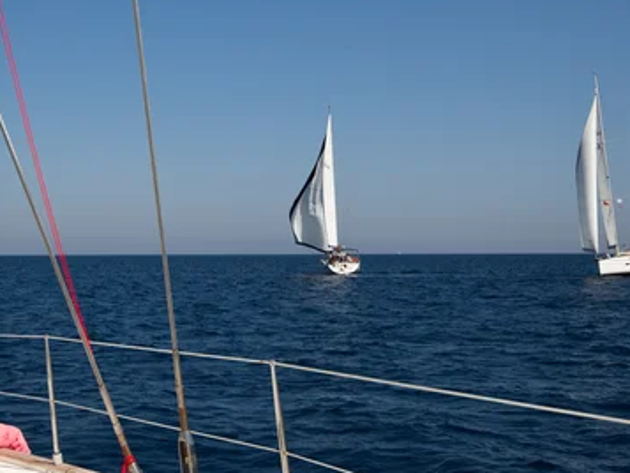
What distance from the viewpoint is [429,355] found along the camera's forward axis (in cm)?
1958

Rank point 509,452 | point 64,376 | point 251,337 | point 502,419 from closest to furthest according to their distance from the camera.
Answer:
point 509,452 < point 502,419 < point 64,376 < point 251,337

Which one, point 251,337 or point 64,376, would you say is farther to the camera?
point 251,337

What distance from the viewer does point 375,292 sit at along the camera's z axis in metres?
51.3

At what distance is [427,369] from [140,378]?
5.76 metres

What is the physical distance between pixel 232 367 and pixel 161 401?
388 centimetres

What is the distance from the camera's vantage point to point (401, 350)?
2099 cm

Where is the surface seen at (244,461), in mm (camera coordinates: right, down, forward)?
(-772, 2446, 9313)

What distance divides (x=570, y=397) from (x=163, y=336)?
1304cm

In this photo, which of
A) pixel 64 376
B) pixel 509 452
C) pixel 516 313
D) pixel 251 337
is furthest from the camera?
pixel 516 313

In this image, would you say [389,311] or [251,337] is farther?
[389,311]

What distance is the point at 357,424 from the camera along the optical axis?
1143 cm

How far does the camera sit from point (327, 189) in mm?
63641

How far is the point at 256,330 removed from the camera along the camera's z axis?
1030 inches

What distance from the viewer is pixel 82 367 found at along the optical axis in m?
16.7

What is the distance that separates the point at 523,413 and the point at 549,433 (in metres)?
1.20

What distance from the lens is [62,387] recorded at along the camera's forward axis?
14214mm

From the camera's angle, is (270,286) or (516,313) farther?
(270,286)

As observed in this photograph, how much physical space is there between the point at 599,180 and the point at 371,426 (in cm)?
5134

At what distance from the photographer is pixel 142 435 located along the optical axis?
10.5m

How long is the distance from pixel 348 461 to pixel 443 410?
3208mm

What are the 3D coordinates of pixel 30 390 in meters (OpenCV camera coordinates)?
(-4.60, 2.51, 13.61)

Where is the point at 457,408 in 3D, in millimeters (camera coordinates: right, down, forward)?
(2051, 2484, 12586)
